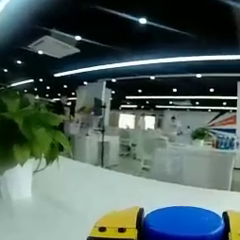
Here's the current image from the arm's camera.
> Let me know the depth of the green plant seen at 12,128. (Unit: m)
About 0.46 metres
> Please estimate how far the green plant seen at 12,128 lies from point 206,171. (Unit: m)
About 0.90 metres
> For point 24,174 and point 206,171, which is farther from the camera?
Point 206,171
> Can you see whether point 232,23 or point 235,46 is farther from the camera?
Point 235,46
